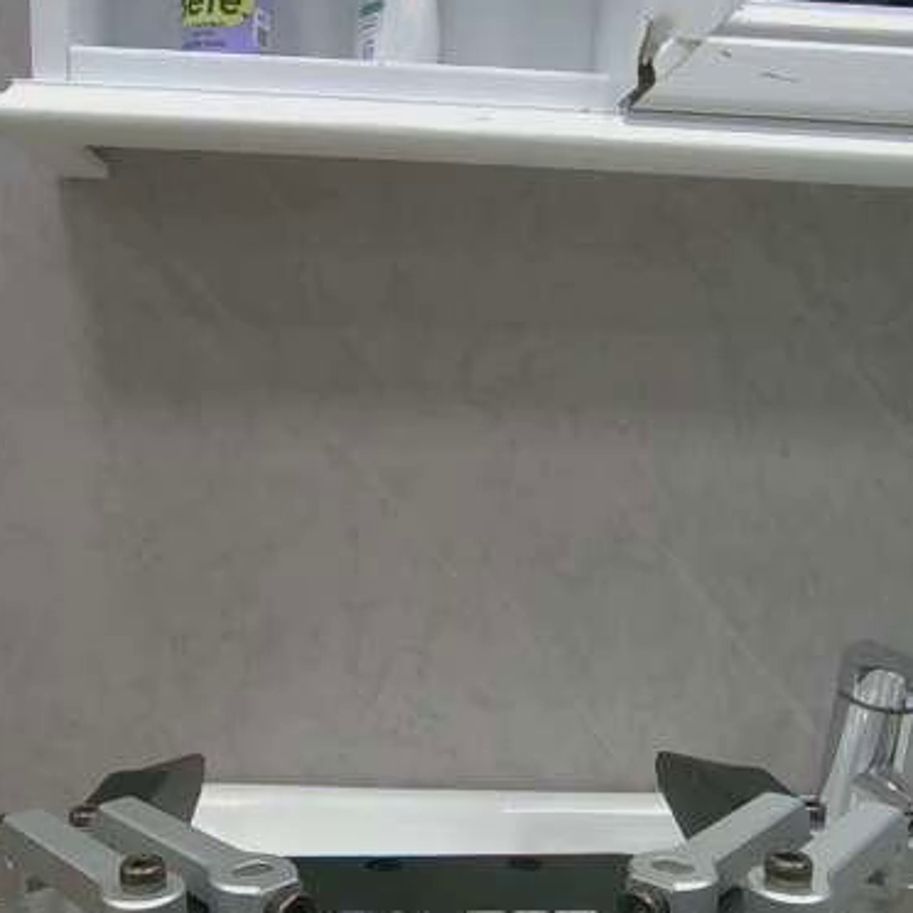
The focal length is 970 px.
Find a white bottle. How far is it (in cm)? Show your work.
Pixel: (396, 15)
Edges: (359, 4), (435, 4)
Span in the image = 435 - 359 = 76 px
Physical span ≈ 3.9 cm
Distance = focal length · physical span / span in the image = 970 · 3.9 / 76 = 49.8 cm
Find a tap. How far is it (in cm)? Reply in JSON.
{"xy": [882, 685], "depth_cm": 51.7}
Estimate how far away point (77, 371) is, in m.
0.565
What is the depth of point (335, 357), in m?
0.567
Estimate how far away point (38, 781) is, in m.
0.615
